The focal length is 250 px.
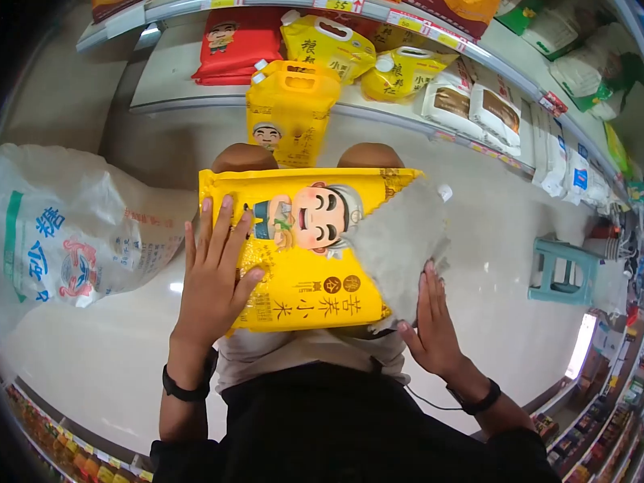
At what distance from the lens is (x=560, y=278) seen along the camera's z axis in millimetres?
1132

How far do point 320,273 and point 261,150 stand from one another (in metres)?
0.203

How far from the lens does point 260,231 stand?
1.024 feet

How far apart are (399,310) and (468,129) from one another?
745 millimetres

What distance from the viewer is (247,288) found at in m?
0.306

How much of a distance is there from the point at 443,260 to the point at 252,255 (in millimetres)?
306

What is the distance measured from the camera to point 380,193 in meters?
0.317

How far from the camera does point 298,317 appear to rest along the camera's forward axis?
0.339 m

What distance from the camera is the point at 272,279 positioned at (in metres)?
0.325

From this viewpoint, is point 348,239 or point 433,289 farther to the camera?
point 433,289

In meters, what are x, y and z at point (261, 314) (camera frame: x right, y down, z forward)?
(-0.088, 0.101, 0.333)

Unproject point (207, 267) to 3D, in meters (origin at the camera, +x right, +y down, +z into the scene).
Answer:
(-0.147, 0.032, 0.291)

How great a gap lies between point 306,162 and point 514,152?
87.7 cm

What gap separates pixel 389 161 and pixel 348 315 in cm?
24.8

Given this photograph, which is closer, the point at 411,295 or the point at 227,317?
the point at 227,317

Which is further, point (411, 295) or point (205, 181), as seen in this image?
point (411, 295)

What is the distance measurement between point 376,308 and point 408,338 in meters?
0.071

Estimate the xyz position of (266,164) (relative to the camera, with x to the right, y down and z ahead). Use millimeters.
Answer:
(-85, -114, 352)

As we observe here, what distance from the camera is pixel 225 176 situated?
0.305 m

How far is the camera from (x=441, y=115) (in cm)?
67.6

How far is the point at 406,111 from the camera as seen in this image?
0.745m
